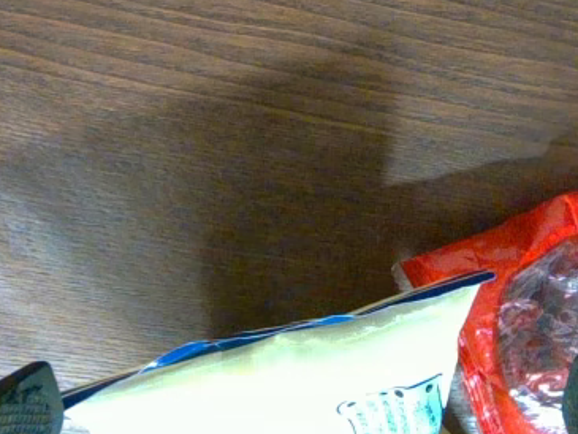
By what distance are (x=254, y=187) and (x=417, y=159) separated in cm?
5.8

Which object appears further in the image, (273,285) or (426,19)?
(273,285)

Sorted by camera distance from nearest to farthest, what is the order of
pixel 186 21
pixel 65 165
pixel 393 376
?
pixel 393 376, pixel 186 21, pixel 65 165

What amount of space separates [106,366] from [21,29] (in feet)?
0.44

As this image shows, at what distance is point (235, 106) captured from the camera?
6.73 inches

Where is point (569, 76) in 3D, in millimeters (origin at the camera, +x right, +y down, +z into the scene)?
(91, -46, 161)

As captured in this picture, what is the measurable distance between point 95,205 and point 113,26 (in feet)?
0.21

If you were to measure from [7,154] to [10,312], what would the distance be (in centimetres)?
6.7

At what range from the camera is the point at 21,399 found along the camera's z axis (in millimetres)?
85

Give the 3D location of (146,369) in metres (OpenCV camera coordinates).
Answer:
(-0.041, 0.044, 0.151)

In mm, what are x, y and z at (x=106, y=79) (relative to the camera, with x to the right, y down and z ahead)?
(-59, -45, 170)

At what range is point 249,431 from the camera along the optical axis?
15.5cm

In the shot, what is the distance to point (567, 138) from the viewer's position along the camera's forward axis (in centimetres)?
16.9

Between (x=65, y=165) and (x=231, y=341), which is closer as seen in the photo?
(x=231, y=341)

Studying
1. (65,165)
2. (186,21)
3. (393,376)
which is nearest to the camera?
(393,376)

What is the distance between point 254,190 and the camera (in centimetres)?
18.3

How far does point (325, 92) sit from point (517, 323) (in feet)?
0.33

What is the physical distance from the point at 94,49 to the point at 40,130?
35mm

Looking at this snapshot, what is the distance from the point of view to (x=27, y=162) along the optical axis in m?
0.18

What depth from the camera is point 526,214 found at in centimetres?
17.1

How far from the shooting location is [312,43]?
0.16 m

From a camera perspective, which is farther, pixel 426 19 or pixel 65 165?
pixel 65 165

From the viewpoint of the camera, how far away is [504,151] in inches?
6.77
